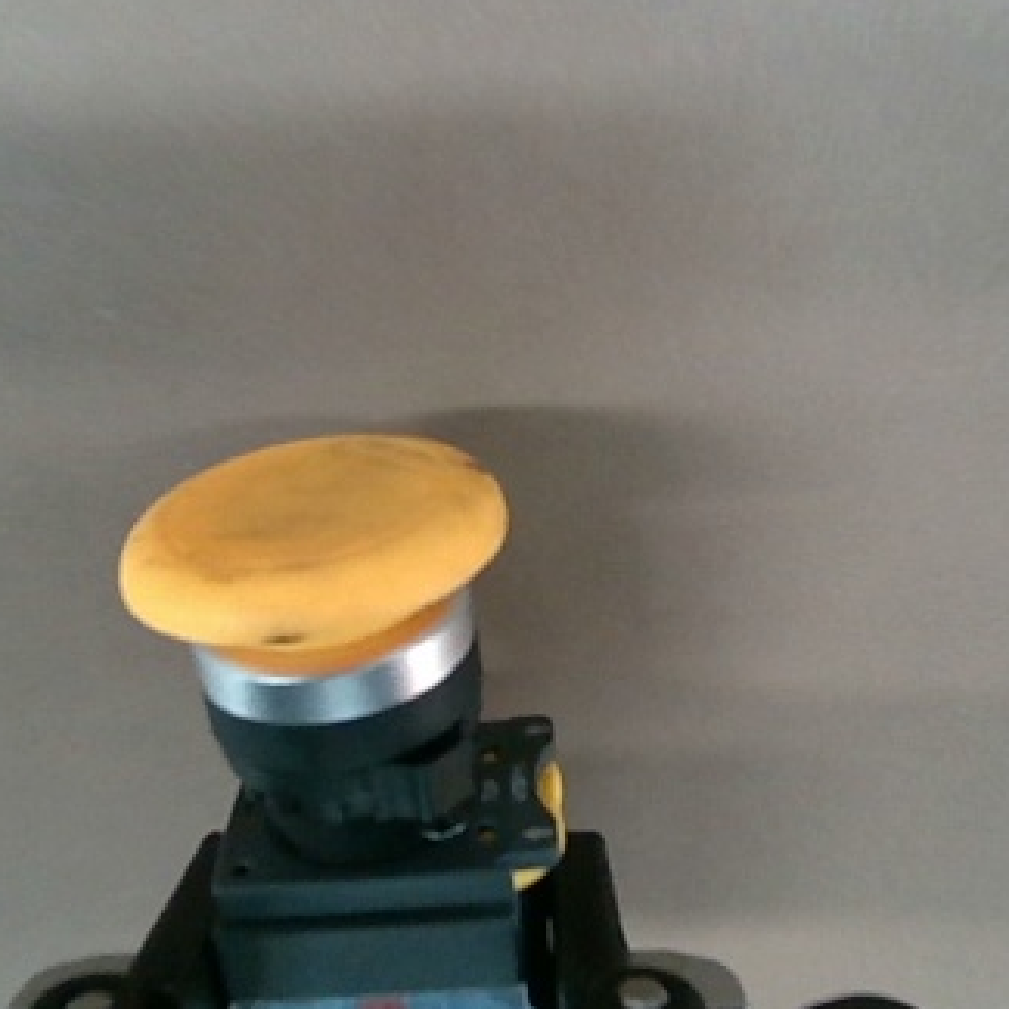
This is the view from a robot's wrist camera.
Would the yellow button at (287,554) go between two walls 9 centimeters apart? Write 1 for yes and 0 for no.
1
